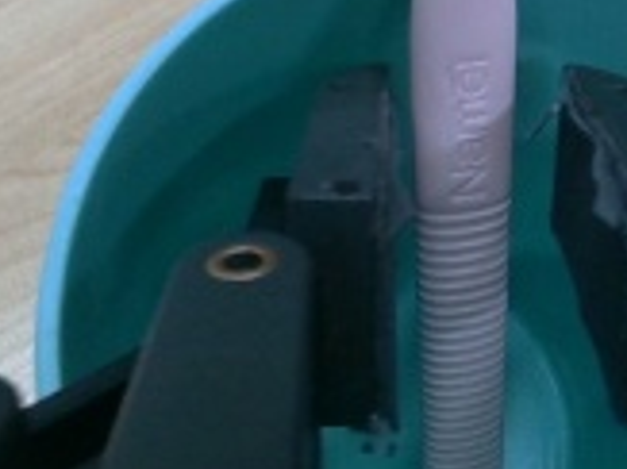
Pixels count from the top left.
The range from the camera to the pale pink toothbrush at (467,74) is 0.089 m.
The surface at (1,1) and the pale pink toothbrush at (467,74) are 0.142 m apart.
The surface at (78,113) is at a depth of 0.186 m.
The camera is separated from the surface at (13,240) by 0.176 m.
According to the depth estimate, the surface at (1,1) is 0.195 m from the camera.
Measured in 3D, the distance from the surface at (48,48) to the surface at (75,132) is 0.023 m.
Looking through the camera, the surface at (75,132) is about 0.185 m away.
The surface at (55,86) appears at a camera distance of 0.189 m.
